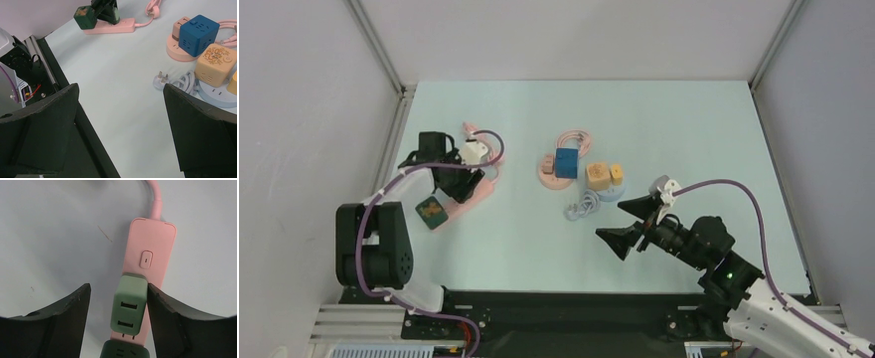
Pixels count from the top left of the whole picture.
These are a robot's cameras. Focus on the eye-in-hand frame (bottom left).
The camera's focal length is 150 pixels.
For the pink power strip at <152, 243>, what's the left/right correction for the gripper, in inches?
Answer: 1.3 inches to the right
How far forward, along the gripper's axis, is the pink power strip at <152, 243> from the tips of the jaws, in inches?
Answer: 0.9 inches
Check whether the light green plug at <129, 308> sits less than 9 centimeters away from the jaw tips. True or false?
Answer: true
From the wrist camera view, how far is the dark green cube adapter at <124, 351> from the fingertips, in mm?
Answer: 75 millimeters
